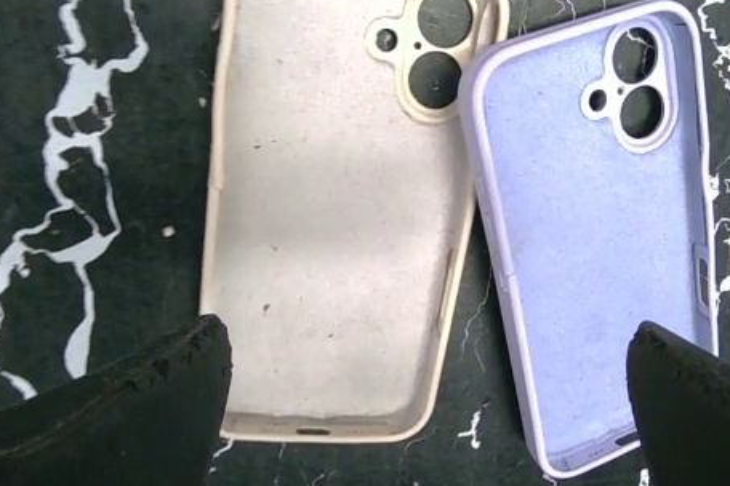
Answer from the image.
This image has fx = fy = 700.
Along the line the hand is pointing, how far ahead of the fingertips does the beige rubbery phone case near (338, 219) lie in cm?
5.8

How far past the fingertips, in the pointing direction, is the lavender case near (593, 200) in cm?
6.8

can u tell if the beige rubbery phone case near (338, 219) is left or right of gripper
left

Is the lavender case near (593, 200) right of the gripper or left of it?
right

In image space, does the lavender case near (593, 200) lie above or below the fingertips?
above

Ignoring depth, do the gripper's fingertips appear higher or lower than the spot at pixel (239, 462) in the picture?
higher

